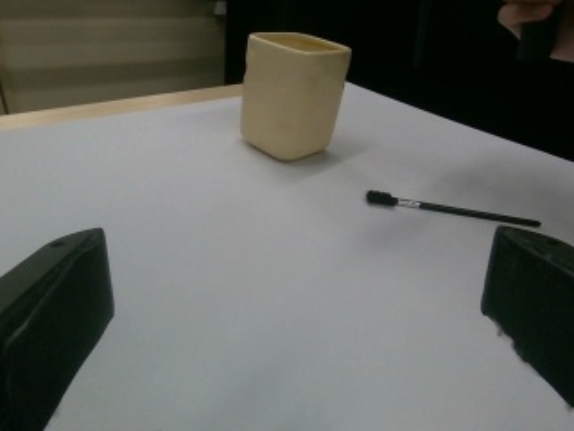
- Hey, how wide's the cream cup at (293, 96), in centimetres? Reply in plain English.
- Edge to edge, the cream cup at (293, 96) spans 10 cm.
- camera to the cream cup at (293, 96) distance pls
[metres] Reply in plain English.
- In this image, the depth of the cream cup at (293, 96) is roughly 0.36 m.
